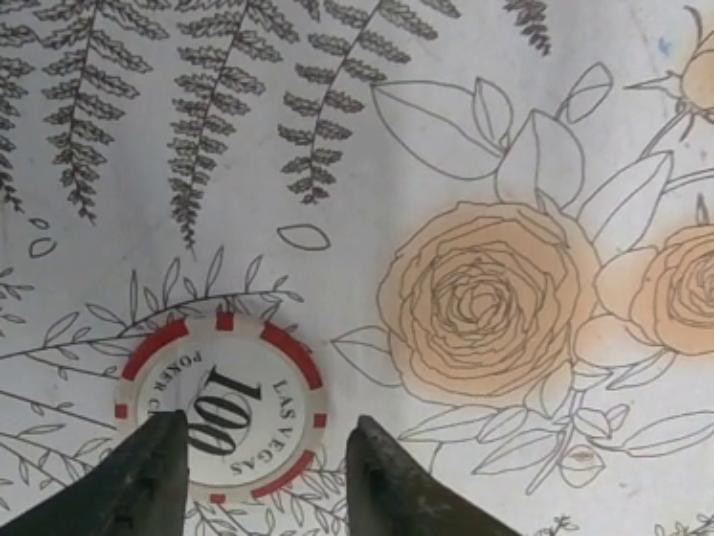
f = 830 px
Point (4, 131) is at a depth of 5.3 inches.
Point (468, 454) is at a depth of 6.5 inches.
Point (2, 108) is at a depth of 5.2 inches.
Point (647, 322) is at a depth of 6.3 inches.
